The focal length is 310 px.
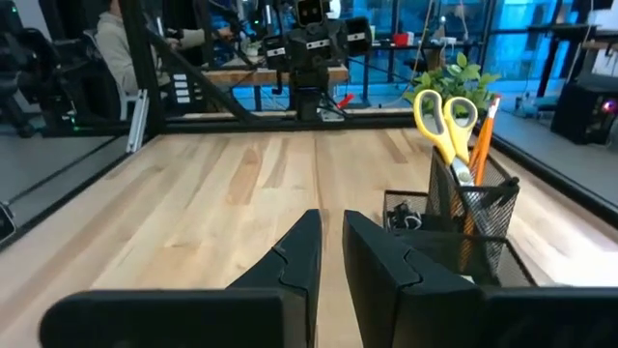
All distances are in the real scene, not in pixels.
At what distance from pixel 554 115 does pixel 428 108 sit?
134.81 inches

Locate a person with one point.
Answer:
(115, 43)

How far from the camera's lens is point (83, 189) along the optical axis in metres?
0.501

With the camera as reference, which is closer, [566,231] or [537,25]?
[566,231]

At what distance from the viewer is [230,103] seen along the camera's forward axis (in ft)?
2.401

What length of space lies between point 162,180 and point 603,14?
155.24 inches

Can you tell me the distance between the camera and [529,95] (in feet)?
11.177

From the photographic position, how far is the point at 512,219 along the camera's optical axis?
1.286 ft

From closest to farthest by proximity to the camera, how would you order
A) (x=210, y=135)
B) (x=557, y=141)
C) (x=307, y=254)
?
(x=307, y=254), (x=210, y=135), (x=557, y=141)

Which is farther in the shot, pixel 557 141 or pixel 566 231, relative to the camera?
pixel 557 141

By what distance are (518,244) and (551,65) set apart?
3895 mm

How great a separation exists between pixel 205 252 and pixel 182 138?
431 millimetres

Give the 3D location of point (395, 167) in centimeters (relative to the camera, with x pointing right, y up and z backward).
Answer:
(15.0, 1.0, -53.9)

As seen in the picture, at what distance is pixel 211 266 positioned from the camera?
12.94 inches

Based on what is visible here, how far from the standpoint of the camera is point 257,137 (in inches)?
27.40

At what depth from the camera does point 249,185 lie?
0.495 meters

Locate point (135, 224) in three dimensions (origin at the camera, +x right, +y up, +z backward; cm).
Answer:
(-22.2, -6.6, -40.3)

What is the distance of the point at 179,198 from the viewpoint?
0.463 meters
